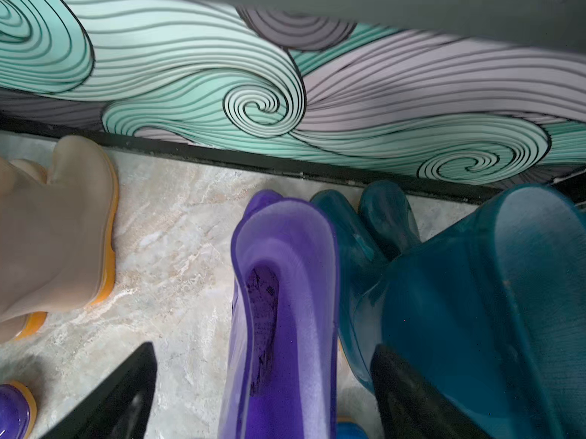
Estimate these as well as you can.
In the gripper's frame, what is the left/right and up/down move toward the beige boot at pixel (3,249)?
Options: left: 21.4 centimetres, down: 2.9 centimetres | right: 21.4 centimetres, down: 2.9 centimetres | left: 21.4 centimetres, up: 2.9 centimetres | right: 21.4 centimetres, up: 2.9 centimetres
left: 21.4 centimetres, down: 2.9 centimetres
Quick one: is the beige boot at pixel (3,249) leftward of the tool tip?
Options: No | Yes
Yes
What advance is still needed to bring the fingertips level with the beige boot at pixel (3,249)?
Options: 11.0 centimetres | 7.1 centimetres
11.0 centimetres
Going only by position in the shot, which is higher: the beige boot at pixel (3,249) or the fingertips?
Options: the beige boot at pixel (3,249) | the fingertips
the beige boot at pixel (3,249)
